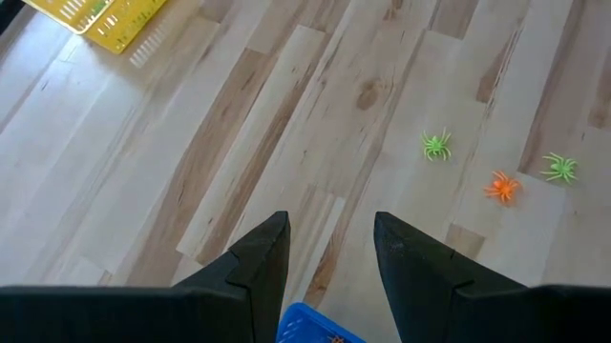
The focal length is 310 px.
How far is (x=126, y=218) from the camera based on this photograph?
1.030ft

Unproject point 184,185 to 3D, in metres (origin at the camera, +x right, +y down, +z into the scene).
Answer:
(-0.126, 0.012, 0.317)

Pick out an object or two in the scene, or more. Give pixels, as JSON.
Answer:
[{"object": "blue basket", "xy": [314, 327]}]

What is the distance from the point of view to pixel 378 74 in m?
0.325

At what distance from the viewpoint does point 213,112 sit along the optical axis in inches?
13.20

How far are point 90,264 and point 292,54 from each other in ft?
0.992

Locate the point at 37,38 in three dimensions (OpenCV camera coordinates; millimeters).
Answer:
(-345, -173, 392)

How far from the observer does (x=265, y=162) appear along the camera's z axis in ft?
1.029

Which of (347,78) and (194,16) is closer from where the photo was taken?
(347,78)

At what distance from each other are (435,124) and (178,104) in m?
0.275

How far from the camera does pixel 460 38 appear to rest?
0.326m

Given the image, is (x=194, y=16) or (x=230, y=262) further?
(x=194, y=16)

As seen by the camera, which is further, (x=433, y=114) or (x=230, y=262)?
(x=433, y=114)

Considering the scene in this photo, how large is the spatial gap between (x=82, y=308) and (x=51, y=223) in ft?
1.243

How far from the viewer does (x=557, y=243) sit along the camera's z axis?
0.865 ft

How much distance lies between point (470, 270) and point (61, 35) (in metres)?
0.513

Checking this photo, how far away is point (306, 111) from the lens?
12.72 inches

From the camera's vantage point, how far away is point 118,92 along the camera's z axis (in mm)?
356
